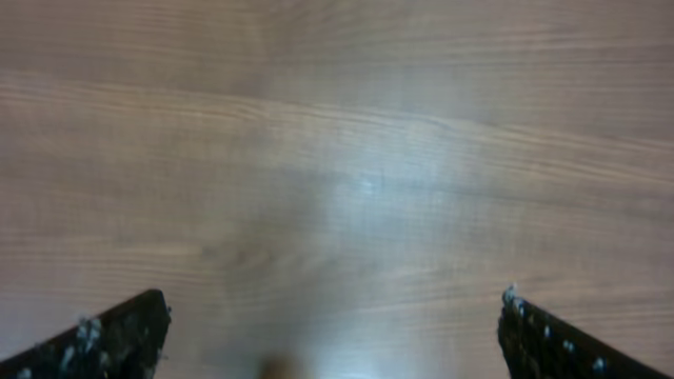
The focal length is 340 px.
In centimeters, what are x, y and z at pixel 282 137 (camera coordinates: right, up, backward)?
(-5.9, 5.7, -36.7)

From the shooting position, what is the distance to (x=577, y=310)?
369mm

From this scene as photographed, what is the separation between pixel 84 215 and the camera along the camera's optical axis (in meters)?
0.35

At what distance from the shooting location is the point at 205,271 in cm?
35.6

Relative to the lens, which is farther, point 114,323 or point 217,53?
point 217,53

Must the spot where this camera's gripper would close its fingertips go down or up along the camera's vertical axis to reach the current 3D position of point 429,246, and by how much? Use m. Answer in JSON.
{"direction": "down", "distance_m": 0.027}

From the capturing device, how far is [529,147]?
377 mm

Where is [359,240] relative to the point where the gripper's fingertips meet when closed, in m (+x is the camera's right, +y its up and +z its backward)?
(0.024, -0.020, -0.269)

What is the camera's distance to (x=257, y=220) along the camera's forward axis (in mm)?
361

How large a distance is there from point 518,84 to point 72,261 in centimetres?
51.7

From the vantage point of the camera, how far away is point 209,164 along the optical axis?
0.36 m

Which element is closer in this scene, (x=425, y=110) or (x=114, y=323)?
(x=114, y=323)

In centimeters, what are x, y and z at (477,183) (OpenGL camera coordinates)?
(15.2, 0.7, -37.3)

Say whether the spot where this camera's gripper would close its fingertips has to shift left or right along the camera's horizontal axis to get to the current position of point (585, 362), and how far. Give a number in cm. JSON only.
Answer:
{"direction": "right", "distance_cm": 4.8}

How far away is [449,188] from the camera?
371 millimetres

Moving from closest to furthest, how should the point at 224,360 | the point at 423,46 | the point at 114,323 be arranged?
the point at 114,323, the point at 224,360, the point at 423,46

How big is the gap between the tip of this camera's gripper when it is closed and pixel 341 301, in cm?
27.8

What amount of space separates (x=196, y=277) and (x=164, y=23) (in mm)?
276

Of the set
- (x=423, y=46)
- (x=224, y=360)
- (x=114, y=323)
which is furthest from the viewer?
(x=423, y=46)

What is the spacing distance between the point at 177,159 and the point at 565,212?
16.74 inches

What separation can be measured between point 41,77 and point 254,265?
0.996 feet

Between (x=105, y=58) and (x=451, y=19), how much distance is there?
0.38 m

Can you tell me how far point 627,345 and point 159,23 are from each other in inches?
24.38

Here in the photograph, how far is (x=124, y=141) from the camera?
14.20 inches

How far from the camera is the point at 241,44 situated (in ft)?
1.22

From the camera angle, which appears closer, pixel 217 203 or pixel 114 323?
pixel 114 323

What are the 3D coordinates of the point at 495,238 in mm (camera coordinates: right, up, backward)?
(171, -52, -370)
